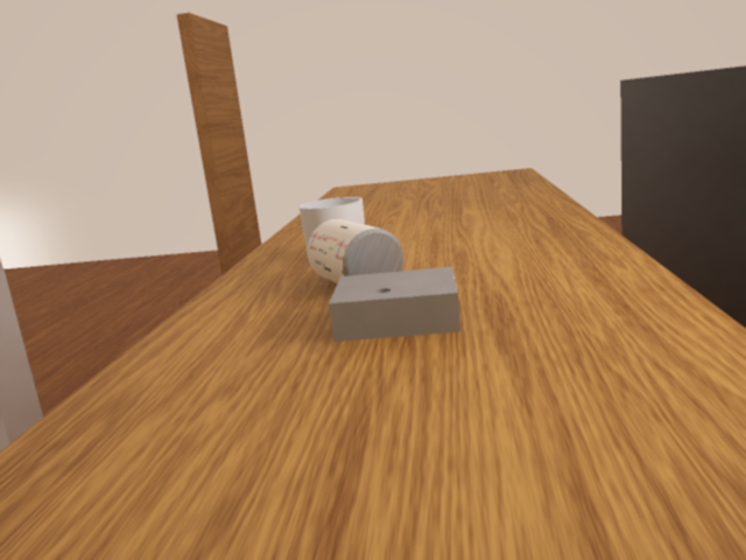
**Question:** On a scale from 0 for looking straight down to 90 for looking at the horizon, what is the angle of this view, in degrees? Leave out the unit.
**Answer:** 75

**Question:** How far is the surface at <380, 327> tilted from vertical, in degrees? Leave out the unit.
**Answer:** 0

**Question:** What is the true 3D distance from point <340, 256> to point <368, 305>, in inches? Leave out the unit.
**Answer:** 5.1

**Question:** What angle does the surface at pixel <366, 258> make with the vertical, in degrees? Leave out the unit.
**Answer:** 0

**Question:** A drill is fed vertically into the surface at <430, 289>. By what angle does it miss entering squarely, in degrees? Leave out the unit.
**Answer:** 1

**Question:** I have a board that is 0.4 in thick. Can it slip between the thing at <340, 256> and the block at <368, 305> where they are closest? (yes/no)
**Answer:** yes

